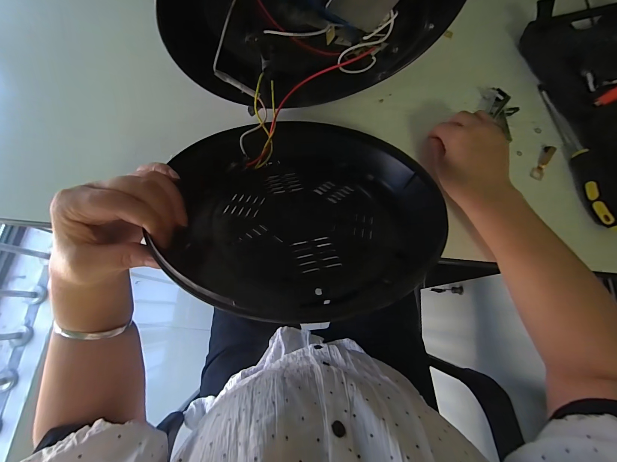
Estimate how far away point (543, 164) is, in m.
0.351
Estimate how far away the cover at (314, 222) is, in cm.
26.4
